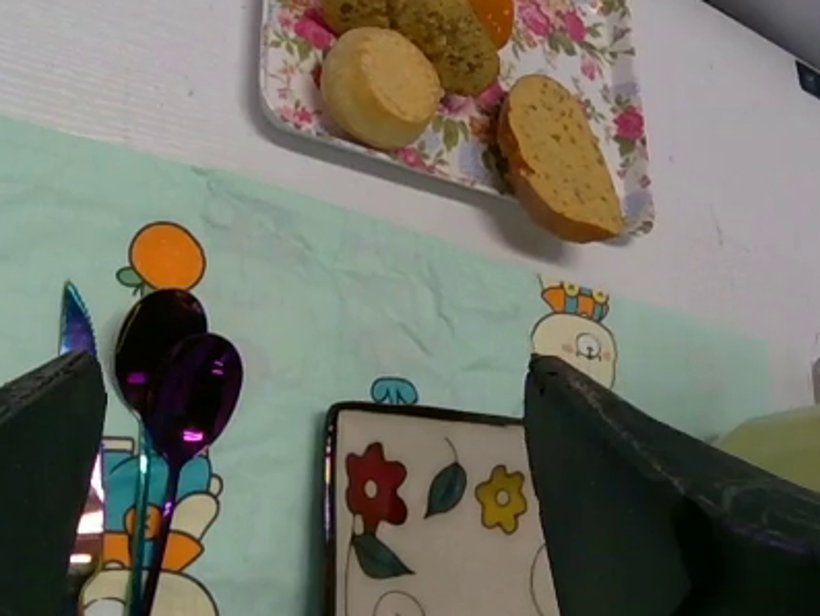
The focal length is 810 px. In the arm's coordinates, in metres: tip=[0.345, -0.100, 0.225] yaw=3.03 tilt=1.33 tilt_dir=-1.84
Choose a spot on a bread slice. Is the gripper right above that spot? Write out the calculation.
Bread slice: pixel (558, 174)
Spot straight below the gripper: (37, 501)
Gap right in the image ~ 0.253 m
Gap up in the image ~ 0.197 m
Image right, in the arm's axes = (cos(yaw), sin(yaw)) = (cos(3.03), sin(3.03)) = (-0.994, 0.111)
Image up, in the arm's axes = (-sin(yaw), cos(yaw)) = (-0.111, -0.994)
Move = gap right * image right + gap up * image up = 0.253 * (-0.994, 0.111) + 0.197 * (-0.111, -0.994) = (-0.273, -0.168) m
New position = tip + move = (0.345, -0.100) + (-0.273, -0.168) = (0.072, -0.268) m
Length of the move = sqrt((-0.273)**2 + (-0.168)**2) = 0.321 m
Lined up (within 0.02 m)? 0.321 >= 0.02, so no
